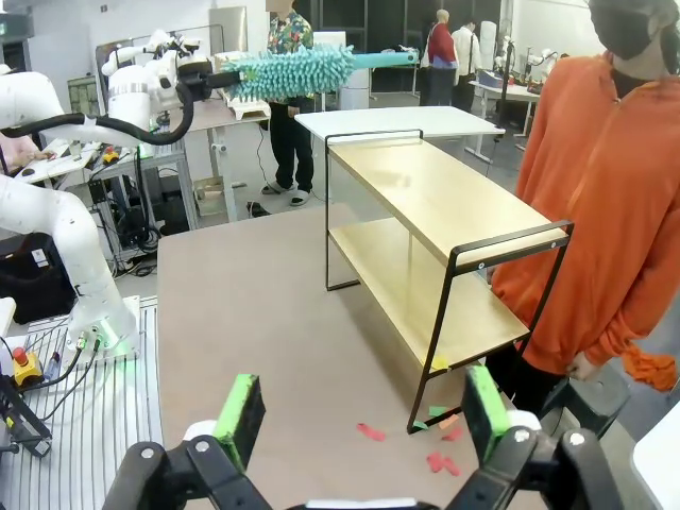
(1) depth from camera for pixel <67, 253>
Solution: The depth is 701 millimetres.
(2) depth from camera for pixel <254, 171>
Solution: The depth is 3378 millimetres.
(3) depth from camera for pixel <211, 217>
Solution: The depth is 2781 millimetres.
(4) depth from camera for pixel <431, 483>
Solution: The depth is 499 millimetres.
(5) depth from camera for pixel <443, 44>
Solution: The depth is 3959 millimetres.
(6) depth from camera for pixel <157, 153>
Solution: The depth is 2155 millimetres.
